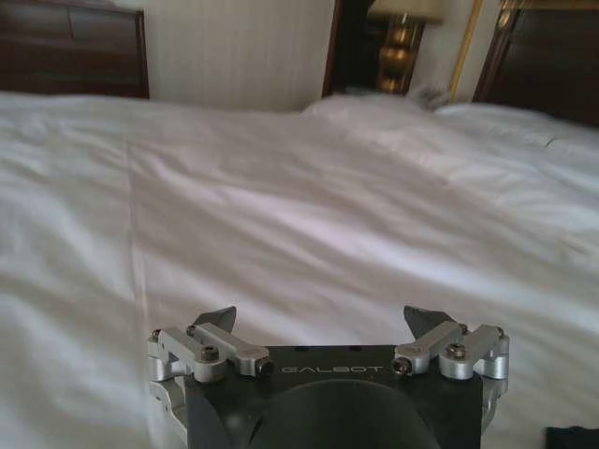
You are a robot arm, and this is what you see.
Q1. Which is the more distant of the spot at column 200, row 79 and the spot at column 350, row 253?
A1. spot at column 200, row 79

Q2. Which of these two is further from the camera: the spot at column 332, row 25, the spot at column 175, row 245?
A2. spot at column 332, row 25

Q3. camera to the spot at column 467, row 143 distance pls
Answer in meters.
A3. 0.930

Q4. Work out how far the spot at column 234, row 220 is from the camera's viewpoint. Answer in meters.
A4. 0.569

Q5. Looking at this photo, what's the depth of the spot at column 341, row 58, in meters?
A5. 3.232

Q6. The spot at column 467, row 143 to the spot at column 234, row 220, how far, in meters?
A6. 0.668

